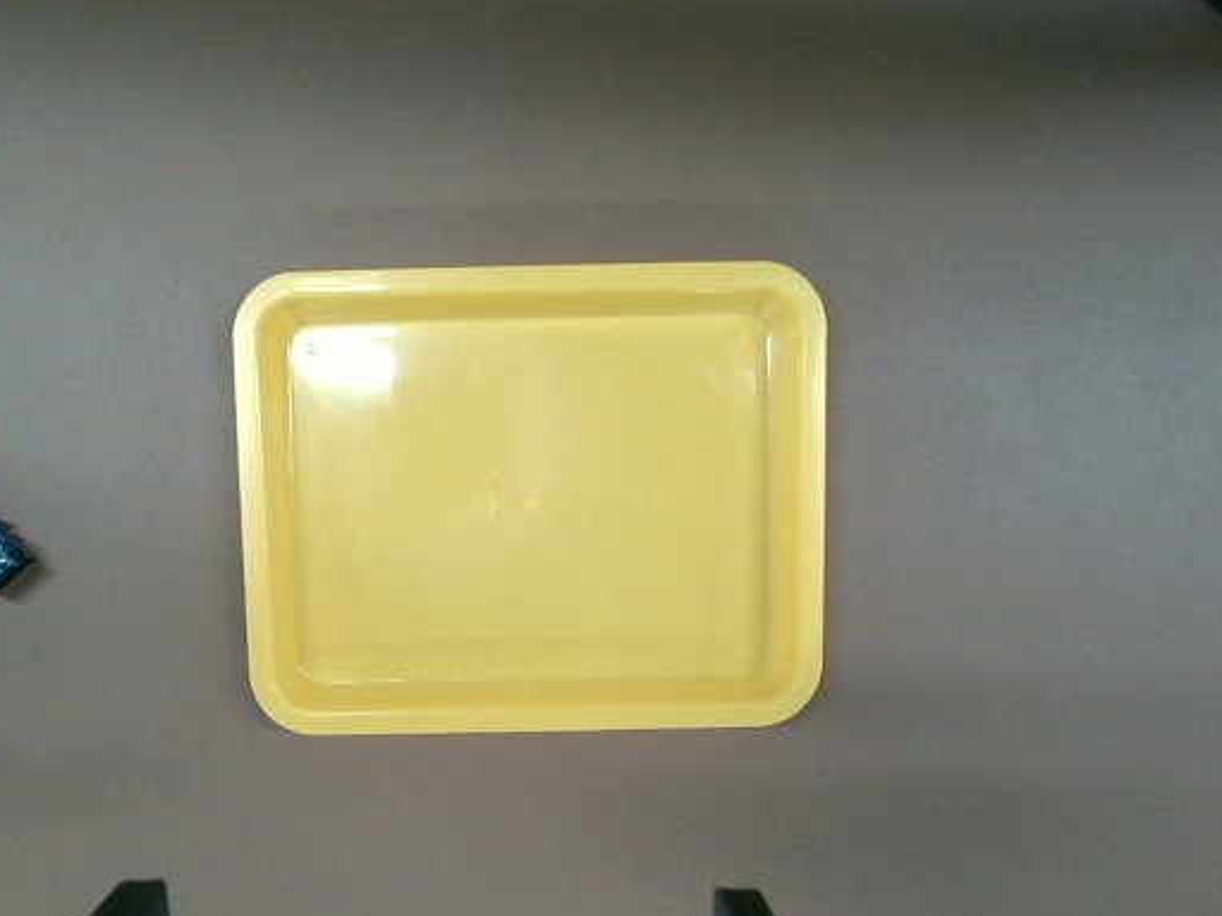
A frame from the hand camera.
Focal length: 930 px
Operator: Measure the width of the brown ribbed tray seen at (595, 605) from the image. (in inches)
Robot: Not found.
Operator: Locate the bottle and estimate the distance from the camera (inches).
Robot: Bottle not visible.
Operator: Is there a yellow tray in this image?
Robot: Yep.
